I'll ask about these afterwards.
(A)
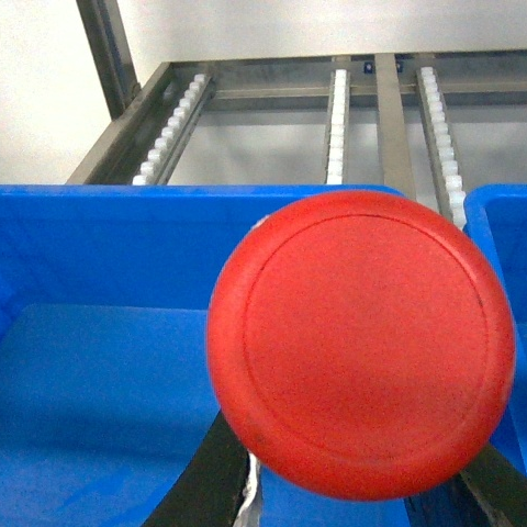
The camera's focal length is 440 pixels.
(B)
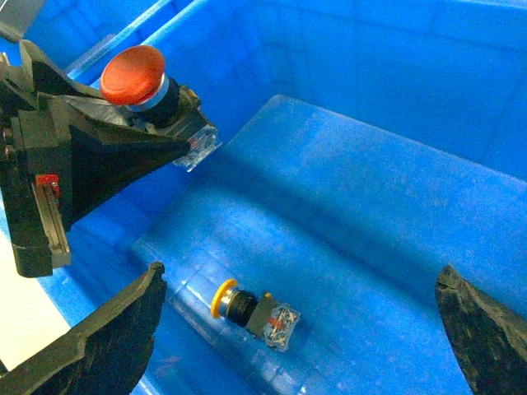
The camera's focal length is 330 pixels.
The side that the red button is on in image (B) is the left.
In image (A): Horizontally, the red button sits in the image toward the right.
